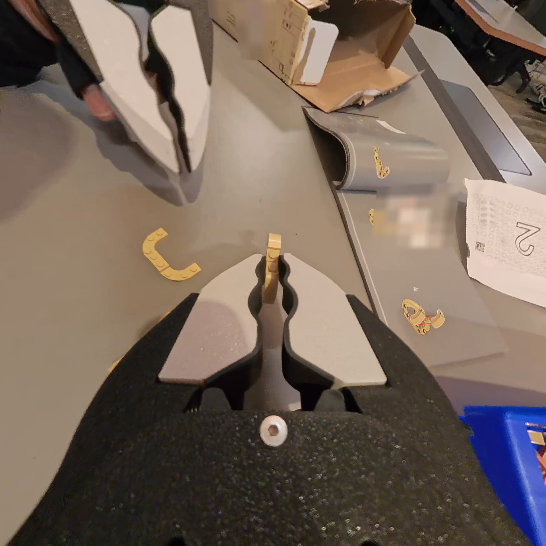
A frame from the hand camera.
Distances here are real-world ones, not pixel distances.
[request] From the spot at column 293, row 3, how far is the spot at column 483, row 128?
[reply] around 39.5 cm
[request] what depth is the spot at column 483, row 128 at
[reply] around 41.7 cm
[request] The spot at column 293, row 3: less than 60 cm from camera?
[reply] yes
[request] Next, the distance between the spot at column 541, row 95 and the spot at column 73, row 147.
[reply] around 576.4 cm
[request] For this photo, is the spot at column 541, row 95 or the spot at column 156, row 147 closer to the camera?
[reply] the spot at column 156, row 147
